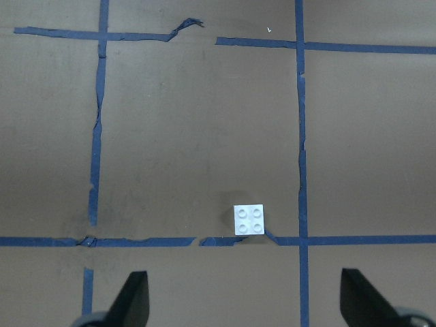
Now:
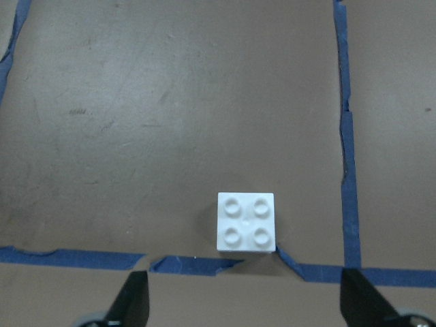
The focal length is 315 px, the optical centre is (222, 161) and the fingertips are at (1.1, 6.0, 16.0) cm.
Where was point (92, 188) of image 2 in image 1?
[162, 203]
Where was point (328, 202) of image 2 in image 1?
[291, 204]
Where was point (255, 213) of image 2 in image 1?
[253, 216]
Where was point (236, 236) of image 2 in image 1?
[244, 228]
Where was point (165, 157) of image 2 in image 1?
[201, 183]
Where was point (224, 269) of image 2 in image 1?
[238, 242]
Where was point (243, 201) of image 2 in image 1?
[247, 210]
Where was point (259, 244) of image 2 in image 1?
[256, 231]
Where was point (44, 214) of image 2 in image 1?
[139, 219]
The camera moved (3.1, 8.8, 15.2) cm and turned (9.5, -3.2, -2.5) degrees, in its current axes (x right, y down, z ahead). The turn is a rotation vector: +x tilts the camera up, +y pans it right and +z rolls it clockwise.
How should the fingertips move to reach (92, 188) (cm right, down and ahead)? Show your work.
Match in image 1: (162, 203)
Lens distortion: small
Without the rotation = (162, 203) rotated by (-9.5, 3.2, 2.5) degrees = (175, 255)
Shift in x = 175 - 92 = 83 px
Pixels from centre = 175 - 222 = -47 px
Depth = (focal length * move right - pixels from centre * move ahead) / shift = (315 * 3.1 - (-47) * 15.2) / 83 = (976.5 - (-714.4)) / 83 = 1690.9 / 83 = 20.4 cm
Right of the camera = (x - centre x) * depth / focal length = (92 - 222) * 20.4 / 315 = -8.4 cm
Down from the camera = (y - centre y) * depth / focal length = (188 - 161) * 20.4 / 315 = 1.7 cm
From the fingertips = (right, down, depth) - fingertips = (-8.4, 1.7, 20.4) - (1.1, 6.0, 16.0) = (-9.5, -4.3, 4.4) cm
Between the fingers? no
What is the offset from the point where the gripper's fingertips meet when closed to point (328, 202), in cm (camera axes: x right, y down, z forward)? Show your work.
Match in image 1: (291, 204)
Lens distortion: small
Without the rotation = (291, 204) rotated by (-9.5, 3.2, 2.5) degrees = (310, 264)
Shift in y = 264 - 202 = 62 px
Pixels from centre = 264 - 161 = 103 px
Depth = (focal length * move down - pixels from centre * move ahead) / shift = (315 * 8.8 - 103 * 15.2) / 62 = (2772 - 1565.6) / 62 = 1206.4 / 62 = 19.5 cm
Right of the camera = (x - centre x) * depth / focal length = (328 - 222) * 19.5 / 315 = 6.6 cm
Down from the camera = (y - centre y) * depth / focal length = (202 - 161) * 19.5 / 315 = 2.5 cm
From the fingertips = (right, down, depth) - fingertips = (6.6, 2.5, 19.5) - (1.1, 6.0, 16.0) = (5.5, -3.5, 3.5) cm
Between the fingers? no
